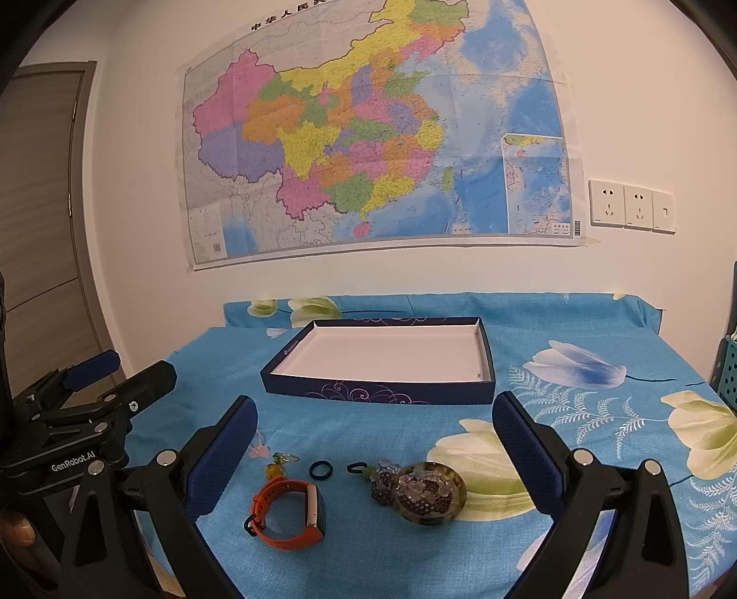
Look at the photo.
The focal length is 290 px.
depth at the point at (573, 183) (millimetres) = 412
depth at the point at (207, 220) (millimetres) = 653
depth at the point at (379, 382) (millimetres) = 320
depth at the point at (507, 414) (millimetres) = 87
depth at the point at (179, 333) (millimetres) = 821
